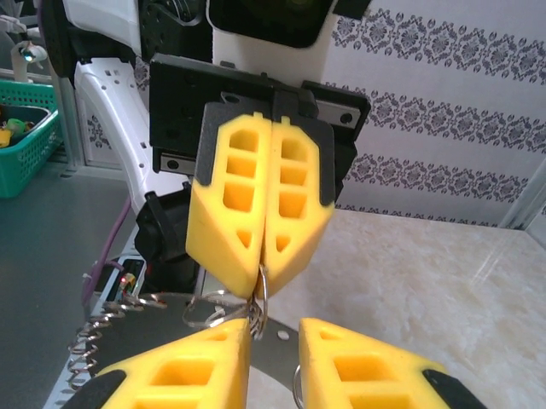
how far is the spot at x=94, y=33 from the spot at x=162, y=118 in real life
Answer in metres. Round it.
0.33 metres

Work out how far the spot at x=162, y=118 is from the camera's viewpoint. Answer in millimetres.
Estimated at 150 millimetres.

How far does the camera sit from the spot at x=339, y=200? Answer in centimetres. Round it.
The depth is 79 centimetres.

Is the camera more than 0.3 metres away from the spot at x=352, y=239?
yes

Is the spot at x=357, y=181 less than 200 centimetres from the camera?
yes

